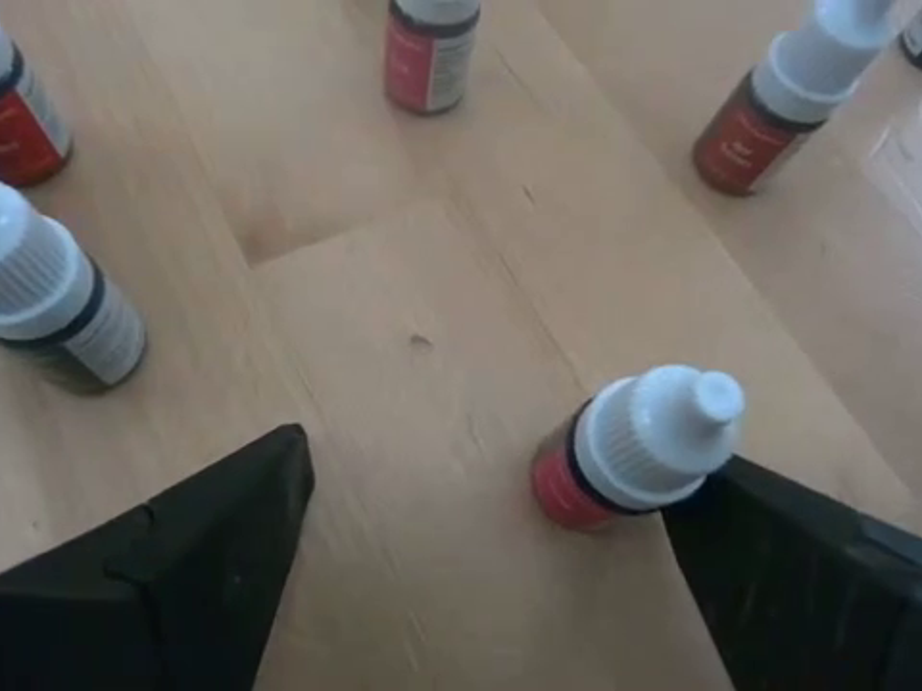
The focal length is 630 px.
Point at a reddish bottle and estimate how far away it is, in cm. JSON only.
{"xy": [786, 96], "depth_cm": 11.2}
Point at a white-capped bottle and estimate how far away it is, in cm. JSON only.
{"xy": [27, 286], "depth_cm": 7.8}
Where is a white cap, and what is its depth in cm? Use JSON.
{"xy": [657, 425], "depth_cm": 7.1}
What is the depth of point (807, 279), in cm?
13.1
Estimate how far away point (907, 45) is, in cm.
16.1
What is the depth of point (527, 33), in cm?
14.9
